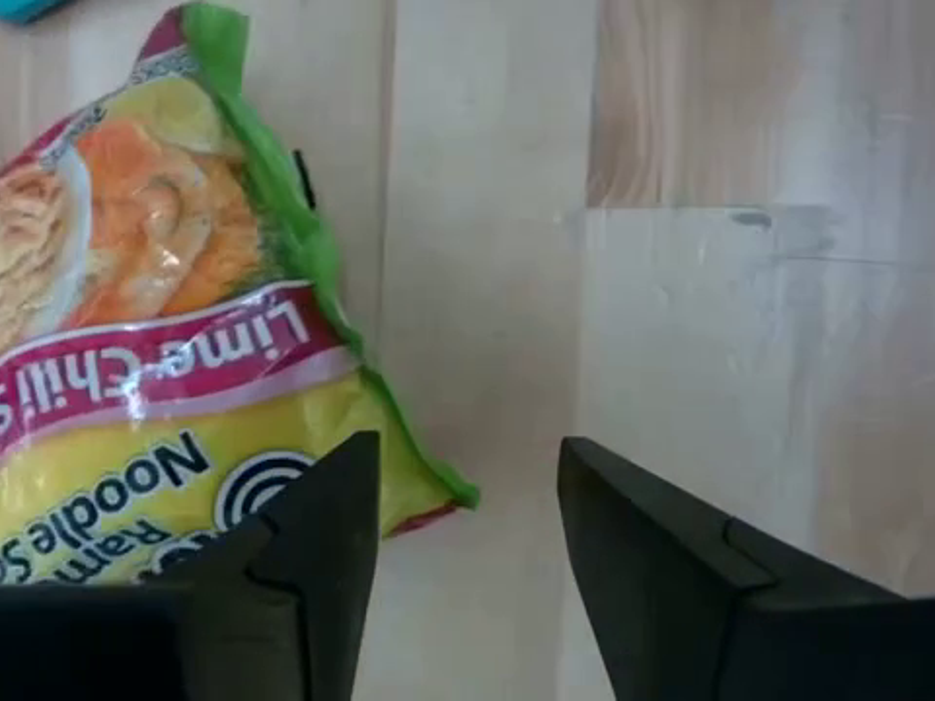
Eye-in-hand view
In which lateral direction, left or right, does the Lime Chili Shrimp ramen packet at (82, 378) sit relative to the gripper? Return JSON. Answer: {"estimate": "left"}
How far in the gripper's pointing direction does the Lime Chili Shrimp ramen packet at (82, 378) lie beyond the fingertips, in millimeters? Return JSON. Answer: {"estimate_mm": 13}
